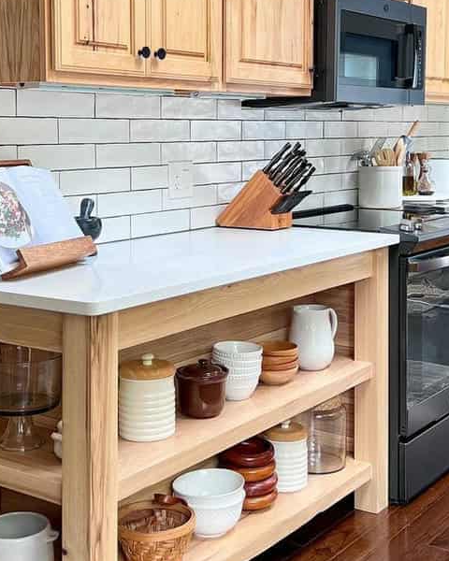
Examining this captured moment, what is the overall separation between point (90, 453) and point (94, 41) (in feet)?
3.39

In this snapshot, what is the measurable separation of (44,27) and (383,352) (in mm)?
1542

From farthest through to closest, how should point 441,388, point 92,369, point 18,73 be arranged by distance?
point 441,388 > point 18,73 > point 92,369

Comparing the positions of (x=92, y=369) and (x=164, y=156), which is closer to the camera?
(x=92, y=369)

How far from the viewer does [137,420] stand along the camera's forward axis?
2336 millimetres

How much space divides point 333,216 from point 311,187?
0.17m

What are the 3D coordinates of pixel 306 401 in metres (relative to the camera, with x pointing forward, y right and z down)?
(2.81, 0.24, 0.35)

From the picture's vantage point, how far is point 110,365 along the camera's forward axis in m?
2.03

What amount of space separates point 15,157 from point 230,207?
977mm

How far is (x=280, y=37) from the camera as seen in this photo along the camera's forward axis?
3111 millimetres

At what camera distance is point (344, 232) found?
3242mm

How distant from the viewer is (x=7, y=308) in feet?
7.09

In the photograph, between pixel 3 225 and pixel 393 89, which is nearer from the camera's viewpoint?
pixel 3 225

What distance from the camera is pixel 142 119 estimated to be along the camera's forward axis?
3057 mm

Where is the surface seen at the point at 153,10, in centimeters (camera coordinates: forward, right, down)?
(257, -19, -74)

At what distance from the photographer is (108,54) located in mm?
2432

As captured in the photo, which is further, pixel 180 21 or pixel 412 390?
pixel 412 390

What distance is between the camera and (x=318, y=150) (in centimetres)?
404

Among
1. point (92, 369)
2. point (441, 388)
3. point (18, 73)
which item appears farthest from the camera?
point (441, 388)

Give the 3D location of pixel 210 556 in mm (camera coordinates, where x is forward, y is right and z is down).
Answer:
(2469, -36, 697)

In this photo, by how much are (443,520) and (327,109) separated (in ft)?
5.85

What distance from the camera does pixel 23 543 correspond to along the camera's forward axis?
92.0 inches

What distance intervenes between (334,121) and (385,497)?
1.70m
